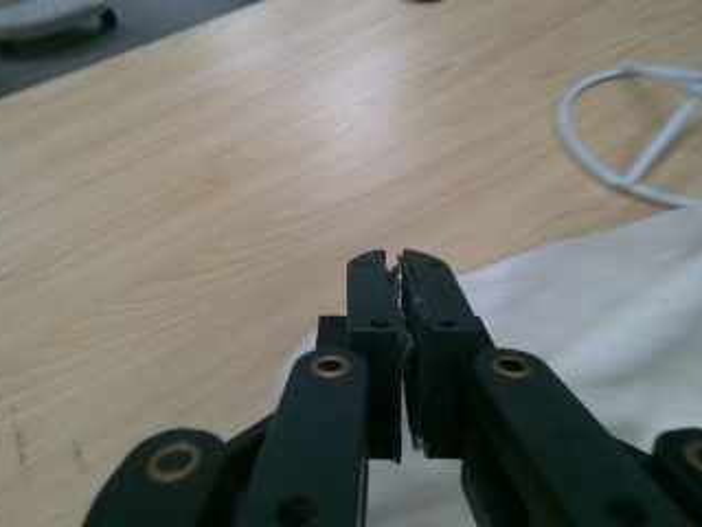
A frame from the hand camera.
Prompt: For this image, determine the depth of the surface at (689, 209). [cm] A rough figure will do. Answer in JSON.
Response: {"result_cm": 26}

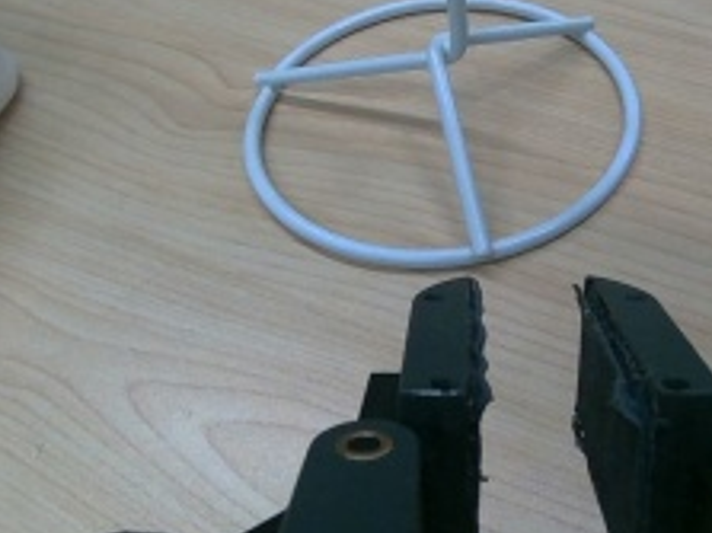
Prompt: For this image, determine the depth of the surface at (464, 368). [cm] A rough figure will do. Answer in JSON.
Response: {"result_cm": 8}

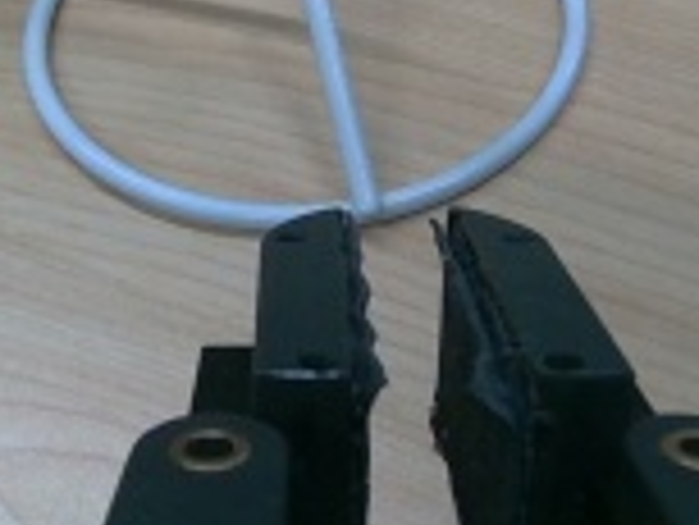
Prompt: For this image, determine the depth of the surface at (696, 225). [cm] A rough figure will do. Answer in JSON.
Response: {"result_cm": 20}

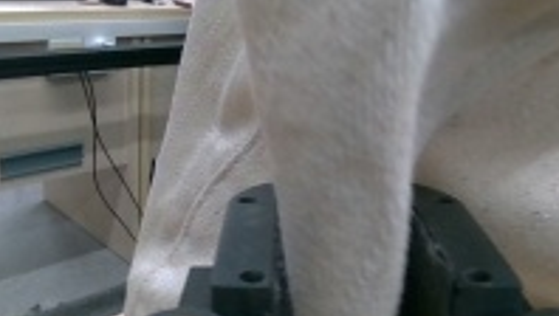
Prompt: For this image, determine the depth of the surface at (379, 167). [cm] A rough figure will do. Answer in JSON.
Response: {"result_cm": 8}

